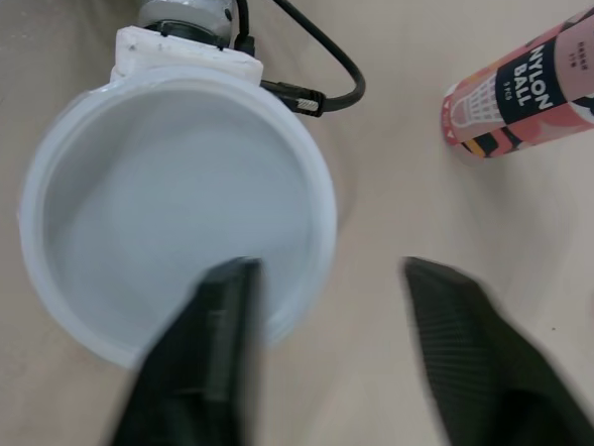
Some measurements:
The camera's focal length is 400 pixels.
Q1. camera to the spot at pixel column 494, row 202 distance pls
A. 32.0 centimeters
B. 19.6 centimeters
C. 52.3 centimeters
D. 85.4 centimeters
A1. A

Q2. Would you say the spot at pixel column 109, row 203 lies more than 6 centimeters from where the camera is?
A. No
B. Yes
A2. B

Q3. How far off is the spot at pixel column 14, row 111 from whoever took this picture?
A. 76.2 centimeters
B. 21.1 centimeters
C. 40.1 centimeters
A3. B

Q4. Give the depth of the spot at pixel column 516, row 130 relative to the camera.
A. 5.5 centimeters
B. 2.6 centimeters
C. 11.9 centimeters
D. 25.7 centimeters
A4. D

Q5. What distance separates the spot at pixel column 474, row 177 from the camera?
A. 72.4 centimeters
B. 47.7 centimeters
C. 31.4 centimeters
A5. C

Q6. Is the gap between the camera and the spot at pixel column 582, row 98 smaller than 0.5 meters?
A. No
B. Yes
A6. B

